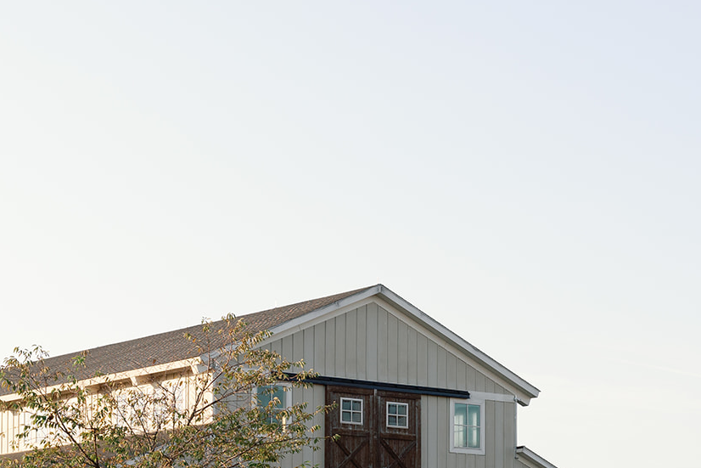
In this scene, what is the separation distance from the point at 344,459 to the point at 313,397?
6.18 ft

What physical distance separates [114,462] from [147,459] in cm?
76

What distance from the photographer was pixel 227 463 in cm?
2663

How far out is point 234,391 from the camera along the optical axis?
1079 inches

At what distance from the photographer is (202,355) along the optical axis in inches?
1263

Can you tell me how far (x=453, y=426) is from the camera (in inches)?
1593

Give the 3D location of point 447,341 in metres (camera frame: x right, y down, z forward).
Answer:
(2.67, 2.97, 40.55)

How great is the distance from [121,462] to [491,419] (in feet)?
56.5

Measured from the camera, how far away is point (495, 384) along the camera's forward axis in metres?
41.7

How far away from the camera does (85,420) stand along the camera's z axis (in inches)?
1071

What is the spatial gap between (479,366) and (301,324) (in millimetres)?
6517

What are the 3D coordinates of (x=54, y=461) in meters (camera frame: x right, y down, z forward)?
(-5.37, 4.13, 26.16)

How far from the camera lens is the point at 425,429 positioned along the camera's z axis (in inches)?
1563

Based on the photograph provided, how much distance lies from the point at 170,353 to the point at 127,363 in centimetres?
237

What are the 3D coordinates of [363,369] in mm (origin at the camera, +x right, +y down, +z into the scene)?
(347, 3552, 38542)

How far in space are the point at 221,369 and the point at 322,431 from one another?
6446mm

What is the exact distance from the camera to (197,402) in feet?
88.5

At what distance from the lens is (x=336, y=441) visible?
3751 cm
